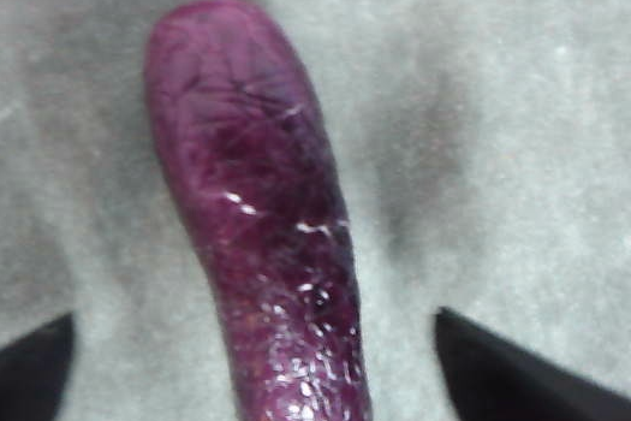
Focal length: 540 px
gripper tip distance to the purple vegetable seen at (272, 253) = 25 millimeters
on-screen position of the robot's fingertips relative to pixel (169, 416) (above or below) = above
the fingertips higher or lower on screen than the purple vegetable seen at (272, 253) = lower
